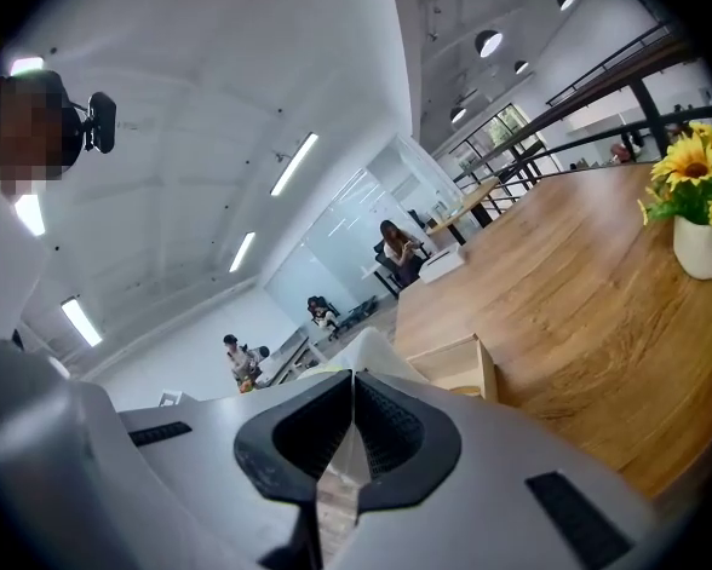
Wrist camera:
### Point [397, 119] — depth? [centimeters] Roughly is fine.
255 centimeters.

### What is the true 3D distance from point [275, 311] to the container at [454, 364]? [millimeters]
5287 millimeters.

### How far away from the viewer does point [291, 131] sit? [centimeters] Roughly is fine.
251 centimeters.

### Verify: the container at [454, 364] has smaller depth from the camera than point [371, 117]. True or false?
True.

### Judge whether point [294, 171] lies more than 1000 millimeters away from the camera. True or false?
True.

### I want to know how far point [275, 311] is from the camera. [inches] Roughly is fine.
194 inches.

